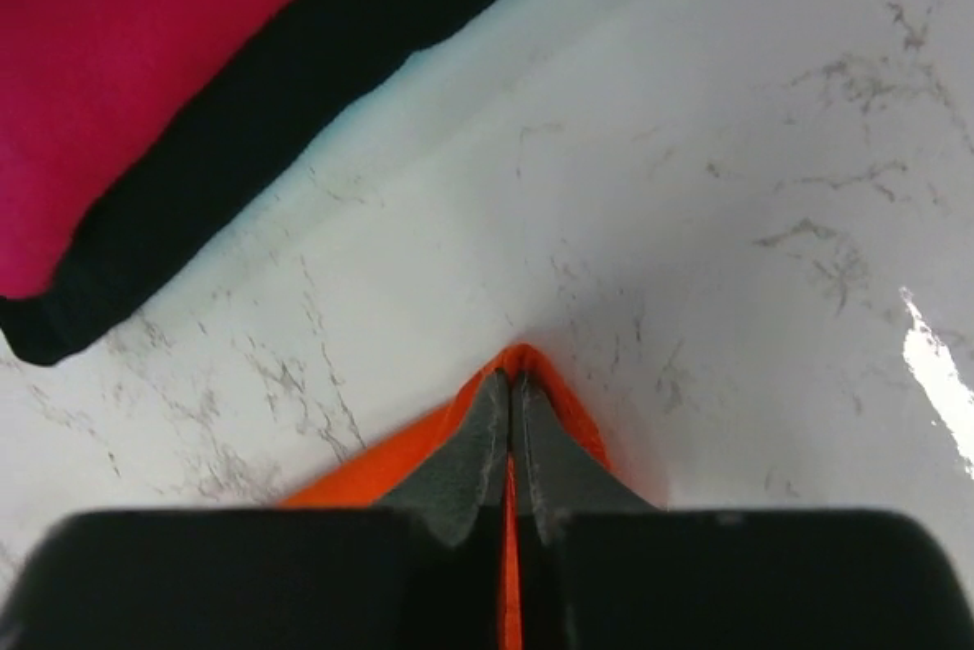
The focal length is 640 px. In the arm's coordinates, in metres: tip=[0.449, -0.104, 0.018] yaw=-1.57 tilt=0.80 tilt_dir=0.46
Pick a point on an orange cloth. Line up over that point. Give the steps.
Orange cloth: at (369, 475)
Going straight down, the gripper lands at: (524, 385)
Offset right in the image ≈ -0.047 m
Offset up in the image ≈ -0.032 m
Image right, in the arm's axes = (cos(yaw), sin(yaw)) = (cos(-1.57), sin(-1.57)) = (0.001, -1.000)
Image up, in the arm's axes = (-sin(yaw), cos(yaw)) = (1.000, 0.001)
Move = offset right × image right + offset up × image up = -0.047 × (0.001, -1.000) + (-0.032) × (1.000, 0.001) = (-0.032, 0.047) m
Goal = tip + move = (0.449, -0.104) + (-0.032, 0.047) = (0.417, -0.057) m
Distance to move = √((-0.032)² + 0.047²) = 0.057 m
Lined up already (within 0.02 m)? 0.057 ≥ 0.02, so no
